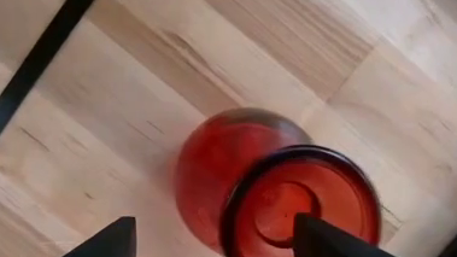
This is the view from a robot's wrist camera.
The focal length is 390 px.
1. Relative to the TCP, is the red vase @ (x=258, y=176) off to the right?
yes
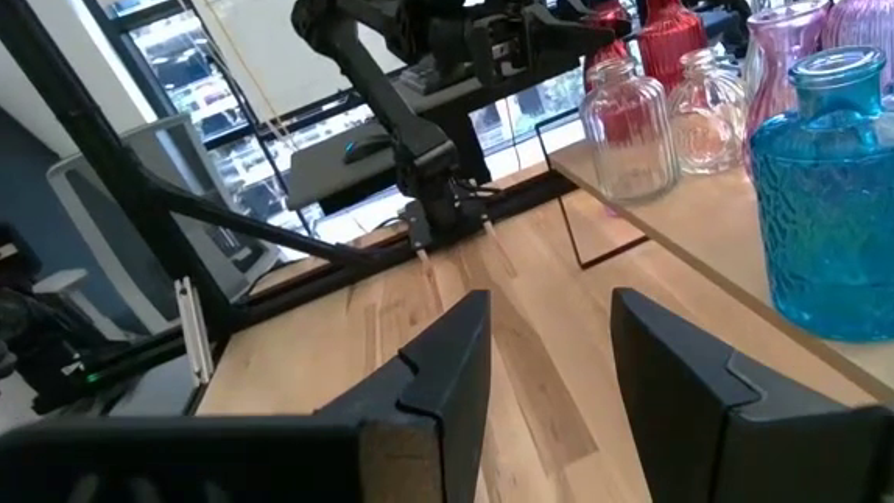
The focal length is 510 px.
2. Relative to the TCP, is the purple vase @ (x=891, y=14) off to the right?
yes
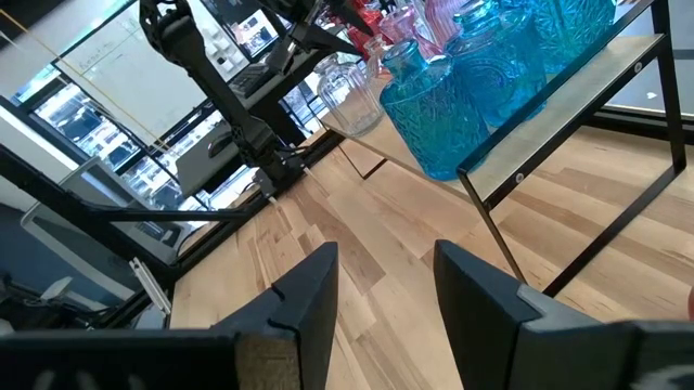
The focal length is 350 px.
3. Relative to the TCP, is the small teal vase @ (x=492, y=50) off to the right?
yes
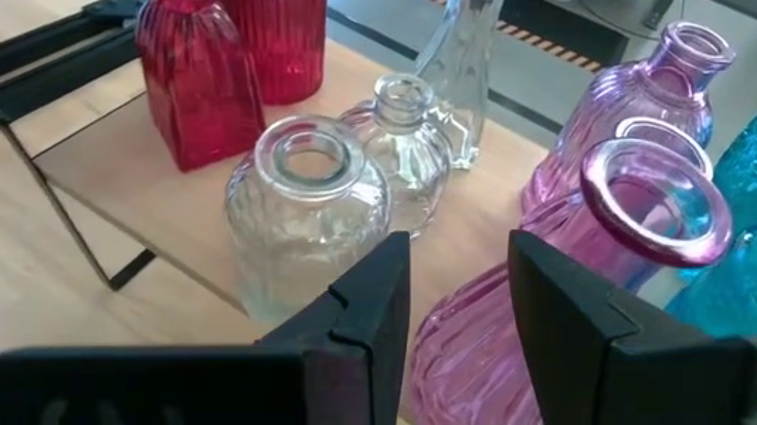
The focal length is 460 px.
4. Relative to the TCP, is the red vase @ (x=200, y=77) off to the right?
no
